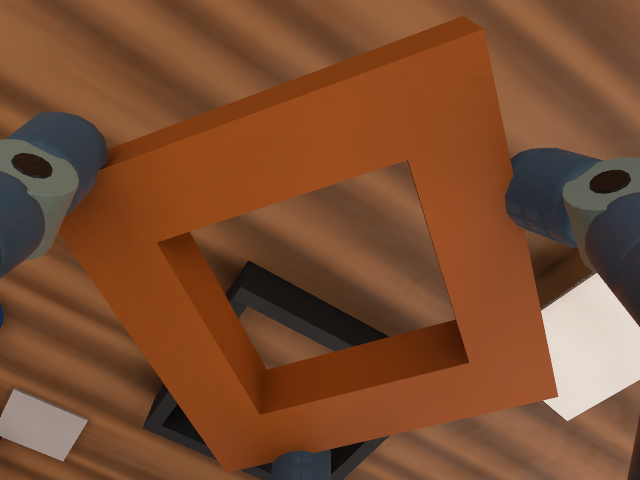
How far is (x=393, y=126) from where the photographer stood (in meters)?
0.11

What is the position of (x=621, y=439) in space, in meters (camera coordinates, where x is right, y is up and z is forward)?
(0.273, -0.181, 0.477)

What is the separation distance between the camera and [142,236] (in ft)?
0.40

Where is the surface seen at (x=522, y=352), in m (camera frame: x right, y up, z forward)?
(0.052, -0.029, 0.136)

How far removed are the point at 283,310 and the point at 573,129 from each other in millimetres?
227

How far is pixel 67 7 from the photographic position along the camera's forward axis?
1.026 feet

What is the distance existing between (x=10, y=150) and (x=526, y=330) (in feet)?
0.39

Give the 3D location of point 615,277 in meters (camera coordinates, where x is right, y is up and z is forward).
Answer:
(0.047, -0.006, 0.084)

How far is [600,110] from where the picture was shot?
331 mm

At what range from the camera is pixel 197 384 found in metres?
0.14

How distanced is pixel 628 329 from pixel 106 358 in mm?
413

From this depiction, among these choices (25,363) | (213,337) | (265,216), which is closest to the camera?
(213,337)

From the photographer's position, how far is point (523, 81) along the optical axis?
0.32 metres

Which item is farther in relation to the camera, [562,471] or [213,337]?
[562,471]

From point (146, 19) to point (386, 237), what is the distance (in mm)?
211

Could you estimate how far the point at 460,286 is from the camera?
0.414 feet

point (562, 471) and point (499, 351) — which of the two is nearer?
point (499, 351)

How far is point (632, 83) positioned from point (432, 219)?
10.98 inches

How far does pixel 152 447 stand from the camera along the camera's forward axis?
507 mm

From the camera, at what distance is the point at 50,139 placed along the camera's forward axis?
102 mm

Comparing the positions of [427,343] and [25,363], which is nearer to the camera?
[427,343]

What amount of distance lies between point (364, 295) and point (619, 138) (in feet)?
0.67

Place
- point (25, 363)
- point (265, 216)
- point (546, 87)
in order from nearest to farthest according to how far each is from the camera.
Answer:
point (546, 87)
point (265, 216)
point (25, 363)
